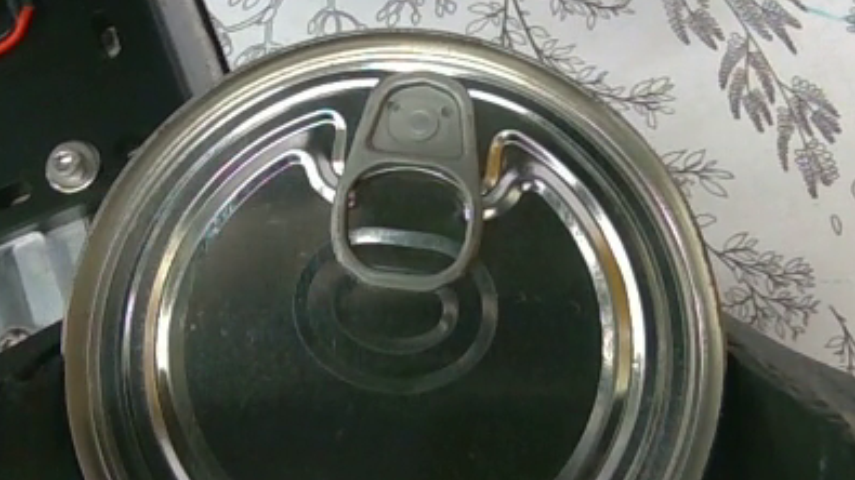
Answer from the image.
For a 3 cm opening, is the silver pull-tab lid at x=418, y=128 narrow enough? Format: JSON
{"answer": true}
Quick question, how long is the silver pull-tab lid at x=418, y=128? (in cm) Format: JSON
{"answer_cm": 3.1}
